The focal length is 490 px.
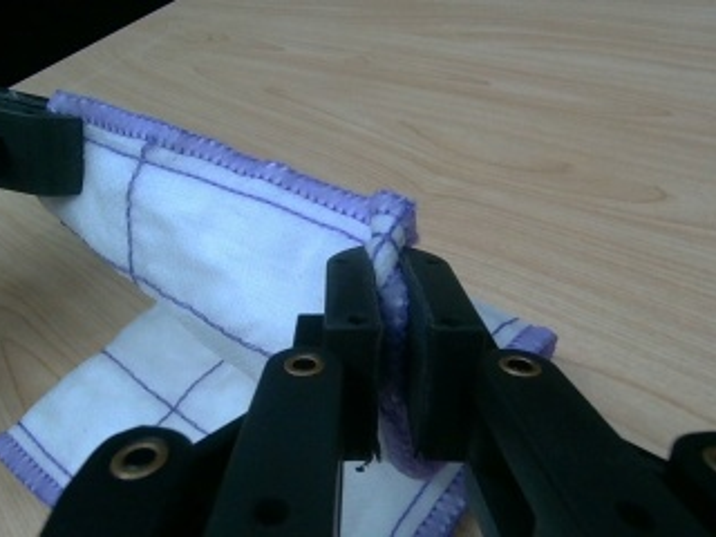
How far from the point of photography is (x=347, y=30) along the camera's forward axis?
1.298ft

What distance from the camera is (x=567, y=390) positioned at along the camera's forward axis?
6.7cm

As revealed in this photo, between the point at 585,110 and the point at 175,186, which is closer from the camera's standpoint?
the point at 175,186

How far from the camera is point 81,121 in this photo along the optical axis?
0.127 m

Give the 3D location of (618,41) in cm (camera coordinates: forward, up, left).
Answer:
(31.0, 14.2, -16.3)

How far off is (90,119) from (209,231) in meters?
0.051

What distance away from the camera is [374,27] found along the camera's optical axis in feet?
1.274

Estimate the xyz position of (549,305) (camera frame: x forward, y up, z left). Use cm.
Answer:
(18.4, -1.4, -7.1)

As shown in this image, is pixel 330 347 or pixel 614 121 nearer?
pixel 330 347

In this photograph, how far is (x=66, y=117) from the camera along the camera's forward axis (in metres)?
0.129

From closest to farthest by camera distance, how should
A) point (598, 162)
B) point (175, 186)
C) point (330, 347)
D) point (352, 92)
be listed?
point (330, 347)
point (175, 186)
point (598, 162)
point (352, 92)

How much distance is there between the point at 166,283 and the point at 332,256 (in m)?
0.048

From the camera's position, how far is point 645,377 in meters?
0.160

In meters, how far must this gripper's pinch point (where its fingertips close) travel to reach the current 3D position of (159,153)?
0.065

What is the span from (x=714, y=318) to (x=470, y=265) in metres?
0.084

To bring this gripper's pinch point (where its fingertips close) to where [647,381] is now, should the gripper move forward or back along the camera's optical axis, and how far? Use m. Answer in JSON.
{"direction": "forward", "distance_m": 0.046}

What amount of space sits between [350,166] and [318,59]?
0.146m

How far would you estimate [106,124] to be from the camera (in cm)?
12.3

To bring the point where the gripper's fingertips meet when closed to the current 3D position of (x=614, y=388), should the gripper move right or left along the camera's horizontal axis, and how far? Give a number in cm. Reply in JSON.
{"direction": "right", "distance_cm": 7.9}

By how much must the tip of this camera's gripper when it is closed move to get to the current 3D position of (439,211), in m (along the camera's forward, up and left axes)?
(0.117, 0.033, -0.034)

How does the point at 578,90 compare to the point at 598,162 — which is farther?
the point at 578,90

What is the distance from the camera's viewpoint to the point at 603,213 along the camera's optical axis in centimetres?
21.2

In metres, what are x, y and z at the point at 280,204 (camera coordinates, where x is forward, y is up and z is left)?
(0.105, 0.014, 0.017)

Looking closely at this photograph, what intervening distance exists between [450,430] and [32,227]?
0.961 ft

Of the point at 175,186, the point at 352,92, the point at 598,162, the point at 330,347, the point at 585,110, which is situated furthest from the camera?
the point at 352,92

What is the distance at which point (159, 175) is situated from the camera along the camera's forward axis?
121 mm

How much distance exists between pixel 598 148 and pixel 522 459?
0.733 ft
